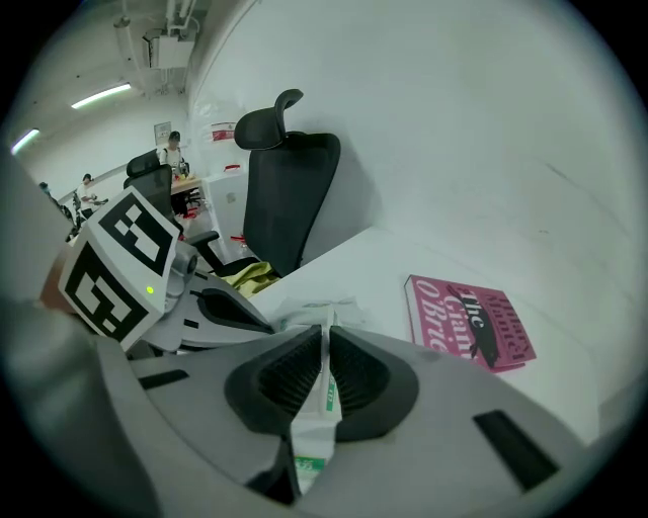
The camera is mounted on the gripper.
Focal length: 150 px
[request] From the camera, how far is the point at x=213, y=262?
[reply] approx. 0.703m
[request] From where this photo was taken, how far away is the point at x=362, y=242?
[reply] approx. 0.388m
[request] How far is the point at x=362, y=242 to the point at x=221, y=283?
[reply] approx. 0.324m
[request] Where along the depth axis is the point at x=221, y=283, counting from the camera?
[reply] approx. 0.159m
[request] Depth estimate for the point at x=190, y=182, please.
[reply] approx. 1.279m
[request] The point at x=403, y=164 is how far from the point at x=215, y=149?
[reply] approx. 1.003m
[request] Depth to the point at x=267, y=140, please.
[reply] approx. 0.363m
